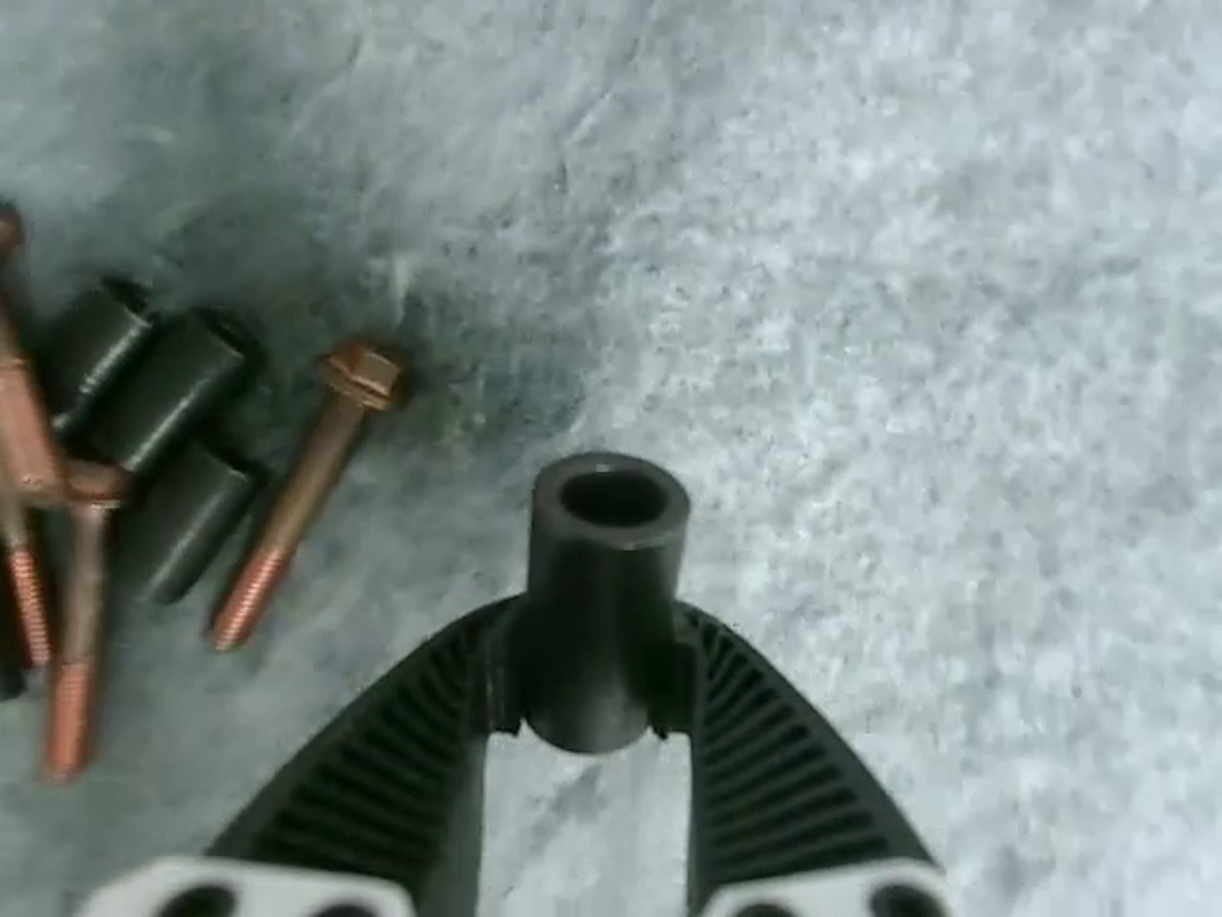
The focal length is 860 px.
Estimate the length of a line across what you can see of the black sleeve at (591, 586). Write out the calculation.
Actual span ≈ 4.2 cm
Opposite edges: (591, 453), (591, 753)
Span in the image = 753 - 453 = 300 px
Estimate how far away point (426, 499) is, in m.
0.183
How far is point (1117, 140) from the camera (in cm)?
16.8
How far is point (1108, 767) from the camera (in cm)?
17.7
